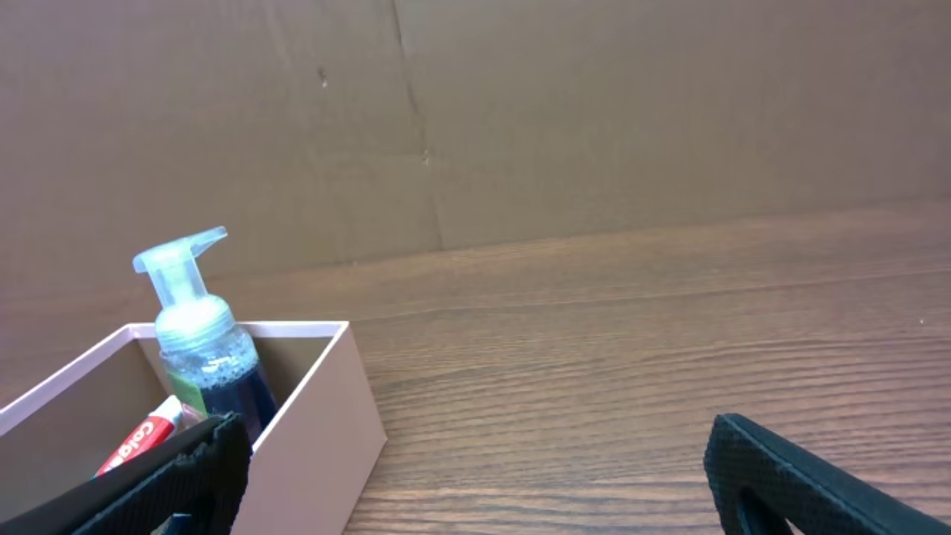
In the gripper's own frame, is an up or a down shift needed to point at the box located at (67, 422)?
down
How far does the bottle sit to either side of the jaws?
15.4 centimetres to the left
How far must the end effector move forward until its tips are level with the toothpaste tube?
18.6 centimetres
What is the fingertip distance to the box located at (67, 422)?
34.5 centimetres
